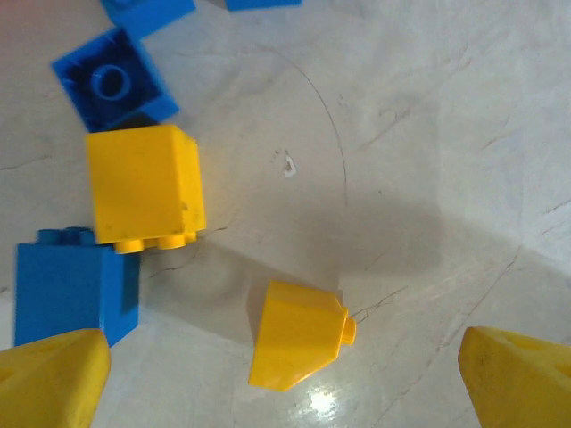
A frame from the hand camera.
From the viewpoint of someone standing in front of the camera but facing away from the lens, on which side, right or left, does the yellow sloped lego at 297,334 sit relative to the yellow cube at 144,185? right
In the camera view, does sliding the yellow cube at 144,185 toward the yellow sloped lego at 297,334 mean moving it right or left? right
